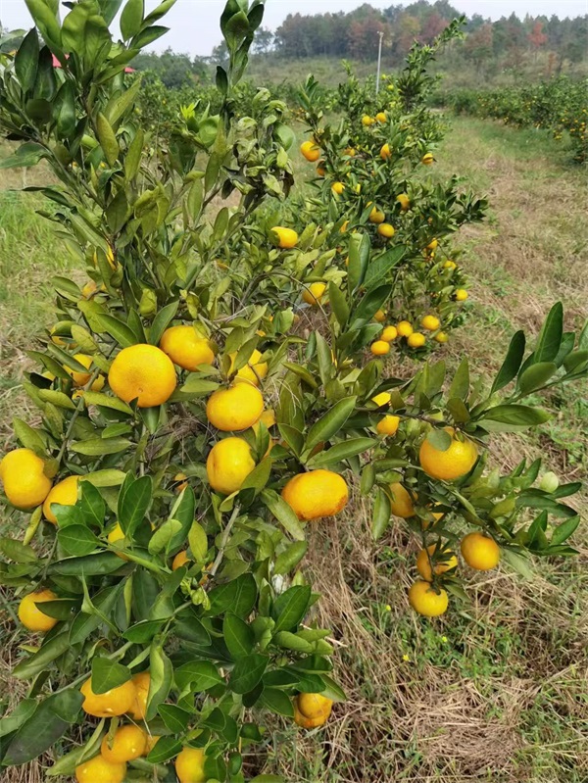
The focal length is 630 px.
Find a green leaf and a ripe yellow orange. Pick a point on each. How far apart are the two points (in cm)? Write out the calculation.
Green leaf: at (517, 415), depth ≈ 65.7 cm
Ripe yellow orange: at (142, 375), depth ≈ 64.7 cm
Offset in the image plane ≈ 39.2 cm
Depth offset = 65.7 - 64.7 = 1.0 cm
Distance = √(offset in the image plane² + depth offset²) = √(39.2² + 1.0²) = 39.2 cm
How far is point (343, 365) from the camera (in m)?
0.76
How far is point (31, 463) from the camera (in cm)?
68.9
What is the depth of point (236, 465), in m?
0.67
